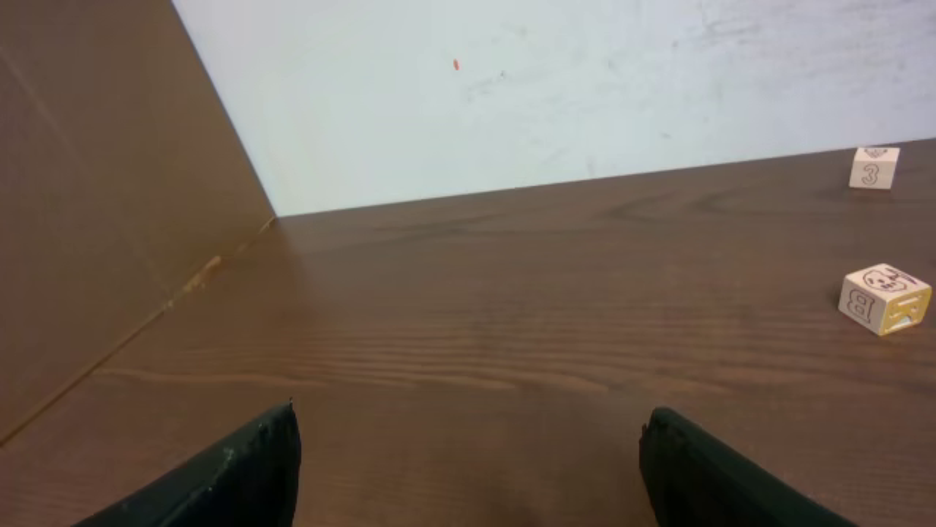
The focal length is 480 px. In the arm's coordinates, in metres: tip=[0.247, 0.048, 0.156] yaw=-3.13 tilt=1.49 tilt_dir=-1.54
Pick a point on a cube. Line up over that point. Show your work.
Cube: pixel (885, 297)
Going straight down, the gripper lands: below the picture
Error right in the picture ≈ 0.222 m
Error up in the picture ≈ 0.168 m
Picture right, in the arm's axes = (cos(yaw), sin(yaw)) = (cos(-3.13), sin(-3.13)) = (-1.000, -0.012)
Picture up, in the arm's axes = (-sin(yaw), cos(yaw)) = (0.012, -1.000)
Move = error right * picture right + error up * picture up = 0.222 * (-1.000, -0.012) + 0.168 * (0.012, -1.000) = (-0.220, -0.171) m
New position = tip + move = (0.247, 0.048) + (-0.220, -0.171) = (0.027, -0.123) m
Distance to move = sqrt((-0.220)^2 + (-0.171)^2) = 0.279 m
Lined up before moving (within 0.02 m)? 0.279 >= 0.02, so no
